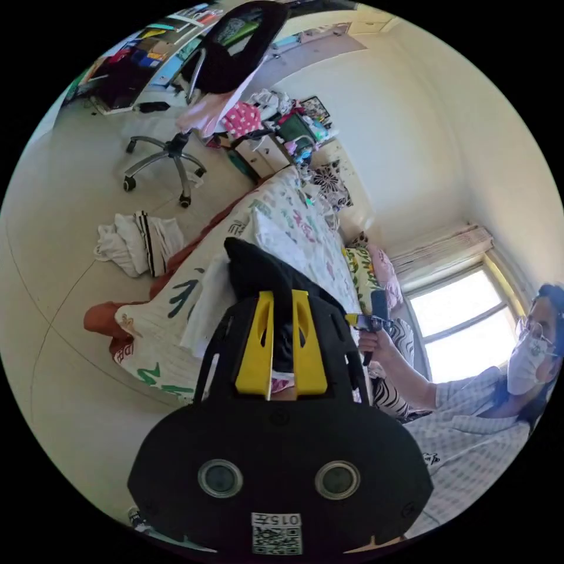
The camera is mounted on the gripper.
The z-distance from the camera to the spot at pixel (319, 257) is 1.04 m.
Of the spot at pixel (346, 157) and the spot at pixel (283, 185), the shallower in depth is the spot at pixel (283, 185).
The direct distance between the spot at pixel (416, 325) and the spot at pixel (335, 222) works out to 1.87 m.
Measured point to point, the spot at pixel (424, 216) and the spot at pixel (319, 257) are 2.94 m apart.
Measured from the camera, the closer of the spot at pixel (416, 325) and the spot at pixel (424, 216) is the spot at pixel (416, 325).
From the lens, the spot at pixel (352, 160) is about 1.99 m away.
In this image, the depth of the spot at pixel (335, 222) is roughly 2.01 m.
